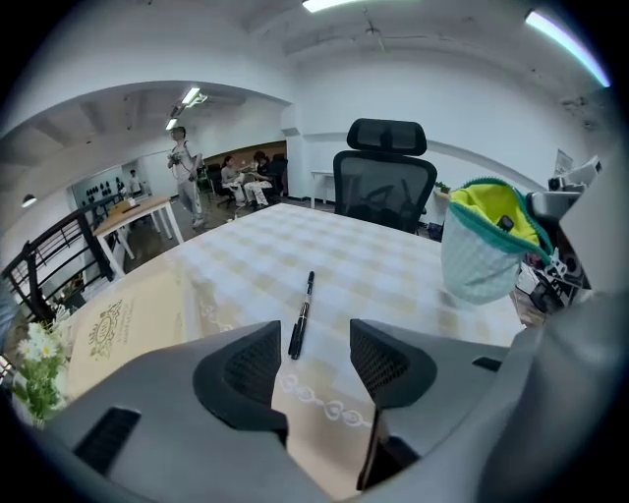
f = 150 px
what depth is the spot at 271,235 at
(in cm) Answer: 39.1 cm.
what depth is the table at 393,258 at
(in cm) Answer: 30.4 cm.
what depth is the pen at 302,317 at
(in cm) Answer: 19.0 cm.
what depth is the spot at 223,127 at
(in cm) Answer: 325.4 cm.
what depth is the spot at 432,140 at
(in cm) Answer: 168.8 cm.
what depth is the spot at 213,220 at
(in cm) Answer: 251.9 cm.
